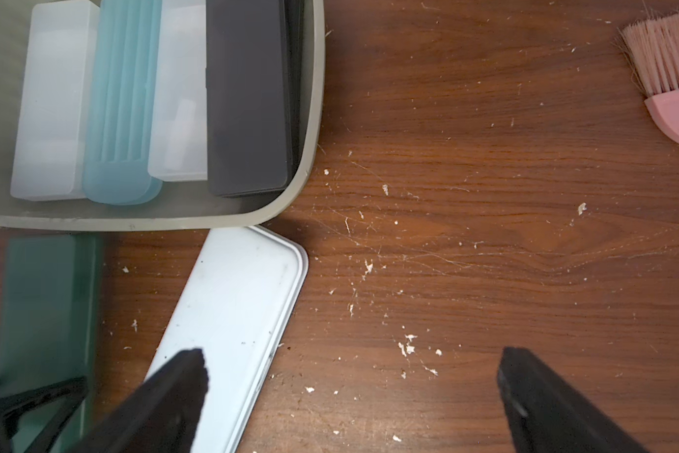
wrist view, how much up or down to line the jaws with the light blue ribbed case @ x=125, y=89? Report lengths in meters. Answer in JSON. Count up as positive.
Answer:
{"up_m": 0.017}
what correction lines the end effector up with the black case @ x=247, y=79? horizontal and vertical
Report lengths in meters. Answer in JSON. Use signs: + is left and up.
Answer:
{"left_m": 0.078, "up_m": 0.033}
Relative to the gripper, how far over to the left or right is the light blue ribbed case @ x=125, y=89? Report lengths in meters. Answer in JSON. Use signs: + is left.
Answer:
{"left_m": 0.214}
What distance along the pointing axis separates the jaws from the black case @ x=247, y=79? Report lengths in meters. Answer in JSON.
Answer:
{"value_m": 0.232}
